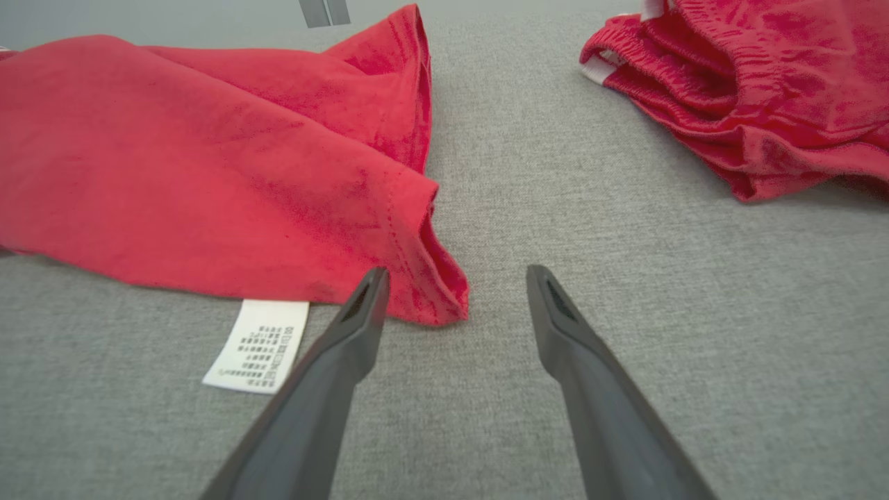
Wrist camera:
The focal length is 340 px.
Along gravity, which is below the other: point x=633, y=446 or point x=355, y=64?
point x=355, y=64
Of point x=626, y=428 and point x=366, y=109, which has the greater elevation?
point x=626, y=428
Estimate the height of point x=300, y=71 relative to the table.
about 25 millimetres
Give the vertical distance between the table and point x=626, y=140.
about 0 millimetres
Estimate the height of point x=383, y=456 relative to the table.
about 0 millimetres
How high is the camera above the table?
about 111 millimetres
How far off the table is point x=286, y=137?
about 26 millimetres
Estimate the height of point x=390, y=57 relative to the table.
about 23 millimetres
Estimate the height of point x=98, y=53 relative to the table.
about 31 millimetres
